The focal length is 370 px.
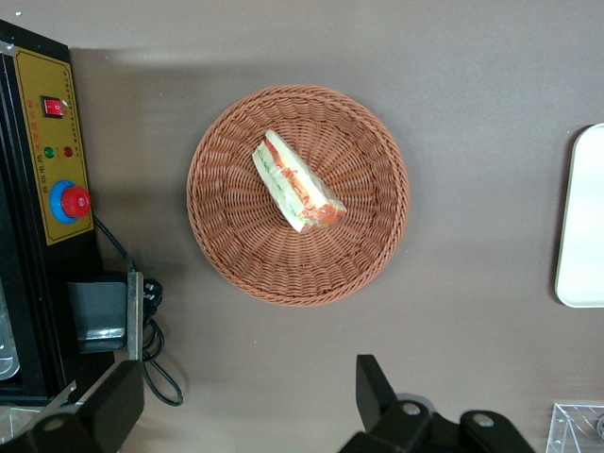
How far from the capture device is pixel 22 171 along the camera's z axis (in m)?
0.409

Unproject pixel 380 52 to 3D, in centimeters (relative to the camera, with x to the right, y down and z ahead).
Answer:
(10.2, -23.9, 48.6)

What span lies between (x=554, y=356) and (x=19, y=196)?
0.774 m

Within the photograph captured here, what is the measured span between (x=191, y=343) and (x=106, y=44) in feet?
1.519

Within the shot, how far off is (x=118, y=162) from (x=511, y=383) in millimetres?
705

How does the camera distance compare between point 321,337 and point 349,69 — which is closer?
point 349,69

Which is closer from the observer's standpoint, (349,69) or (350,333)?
(349,69)

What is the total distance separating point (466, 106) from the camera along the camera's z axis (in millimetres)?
496

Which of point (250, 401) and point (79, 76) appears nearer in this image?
point (79, 76)

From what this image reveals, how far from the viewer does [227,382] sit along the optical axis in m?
0.617

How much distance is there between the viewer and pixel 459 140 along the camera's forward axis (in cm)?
50.7

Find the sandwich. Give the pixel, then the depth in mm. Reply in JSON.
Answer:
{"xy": [297, 184], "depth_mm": 424}

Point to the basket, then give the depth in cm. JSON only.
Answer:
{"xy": [220, 243], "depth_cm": 52.0}

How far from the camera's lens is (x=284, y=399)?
61.9 centimetres

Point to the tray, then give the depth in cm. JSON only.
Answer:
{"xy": [583, 256], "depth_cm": 53.2}

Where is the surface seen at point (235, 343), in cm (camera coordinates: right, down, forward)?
(-11.3, 18.5, 59.9)

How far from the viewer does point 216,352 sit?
0.605 metres

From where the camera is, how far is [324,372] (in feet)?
1.978

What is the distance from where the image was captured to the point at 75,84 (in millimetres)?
514

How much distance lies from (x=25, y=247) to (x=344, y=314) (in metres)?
0.431
